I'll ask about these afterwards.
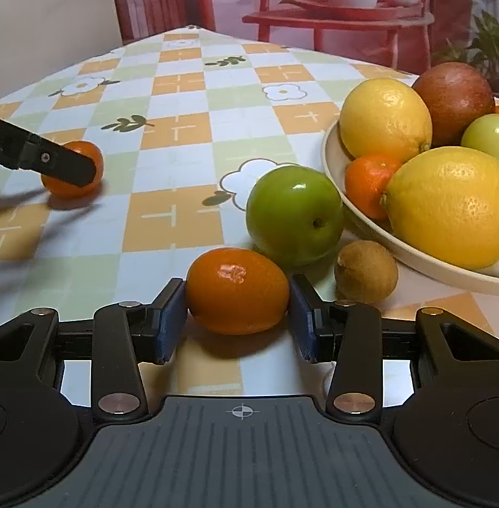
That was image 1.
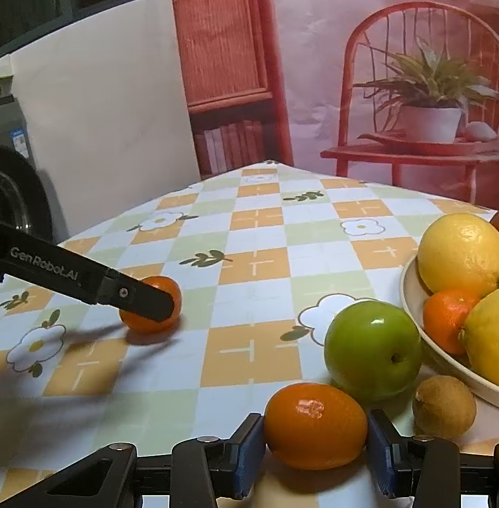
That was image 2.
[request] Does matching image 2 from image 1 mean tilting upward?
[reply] yes
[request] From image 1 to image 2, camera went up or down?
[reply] up
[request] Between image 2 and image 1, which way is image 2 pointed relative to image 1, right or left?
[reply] left
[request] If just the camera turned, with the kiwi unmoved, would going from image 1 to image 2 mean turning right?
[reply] no
